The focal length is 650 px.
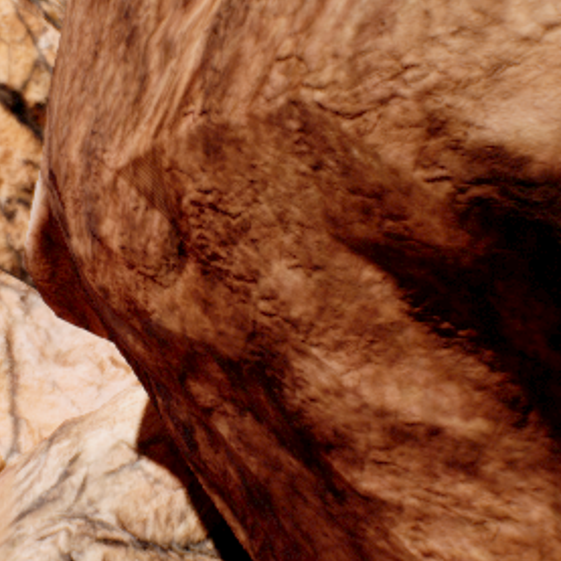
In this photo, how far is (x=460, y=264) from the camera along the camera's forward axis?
238cm

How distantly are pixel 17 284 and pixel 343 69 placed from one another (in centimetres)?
2027

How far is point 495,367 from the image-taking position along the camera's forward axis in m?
2.62

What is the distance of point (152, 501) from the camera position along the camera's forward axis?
45.7 ft

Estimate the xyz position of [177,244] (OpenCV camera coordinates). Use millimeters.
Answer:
(-571, -199, 3447)

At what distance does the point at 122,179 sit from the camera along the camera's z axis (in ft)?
12.4

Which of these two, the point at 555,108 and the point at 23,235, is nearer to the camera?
the point at 555,108

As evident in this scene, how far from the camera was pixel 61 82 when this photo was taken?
492cm

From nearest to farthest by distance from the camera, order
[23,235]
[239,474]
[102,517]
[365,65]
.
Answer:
[365,65] < [239,474] < [102,517] < [23,235]

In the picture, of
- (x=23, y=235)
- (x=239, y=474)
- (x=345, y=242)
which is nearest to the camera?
(x=345, y=242)

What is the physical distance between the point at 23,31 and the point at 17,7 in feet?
3.68

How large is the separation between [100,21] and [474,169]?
317cm

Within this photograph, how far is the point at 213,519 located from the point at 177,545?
107cm

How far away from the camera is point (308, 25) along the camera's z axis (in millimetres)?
2551

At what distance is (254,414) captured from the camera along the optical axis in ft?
13.0

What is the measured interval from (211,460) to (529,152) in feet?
13.0

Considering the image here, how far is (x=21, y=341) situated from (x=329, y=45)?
18596 millimetres

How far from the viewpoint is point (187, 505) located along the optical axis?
48.0 feet

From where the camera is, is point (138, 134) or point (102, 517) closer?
point (138, 134)

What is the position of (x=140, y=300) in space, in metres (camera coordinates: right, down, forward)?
(-0.90, 0.13, 4.03)

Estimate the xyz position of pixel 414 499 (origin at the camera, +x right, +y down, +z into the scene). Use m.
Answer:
(0.58, 0.99, 3.13)

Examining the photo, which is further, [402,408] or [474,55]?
[402,408]

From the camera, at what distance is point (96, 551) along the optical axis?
41.3ft
